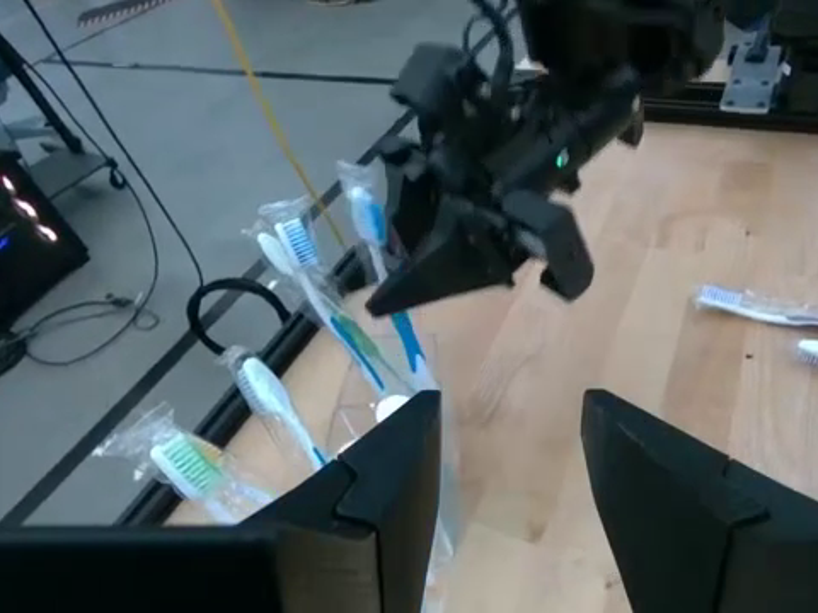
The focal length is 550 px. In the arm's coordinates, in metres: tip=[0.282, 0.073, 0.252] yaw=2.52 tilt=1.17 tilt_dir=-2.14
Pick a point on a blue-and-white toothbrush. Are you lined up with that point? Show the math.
Blue-and-white toothbrush: pixel (368, 215)
Where the gripper would land if lowered vertically: below the image
Gap right in the image ≈ -0.074 m
Gap up in the image ≈ 0.204 m
Image right, in the arm's axes = (cos(yaw), sin(yaw)) = (cos(2.52), sin(2.52)) = (-0.813, 0.582)
Image up, in the arm's axes = (-sin(yaw), cos(yaw)) = (-0.582, -0.813)
Move = gap right × image right + gap up × image up = -0.074 × (-0.813, 0.582) + 0.204 × (-0.582, -0.813) = (-0.059, -0.209) m
Goal = tip + move = (0.282, 0.073) + (-0.059, -0.209) = (0.223, -0.136) m
Distance to move = √((-0.059)² + (-0.209)²) = 0.217 m
Lined up (within 0.02 m)? 0.217 ≥ 0.02, so no
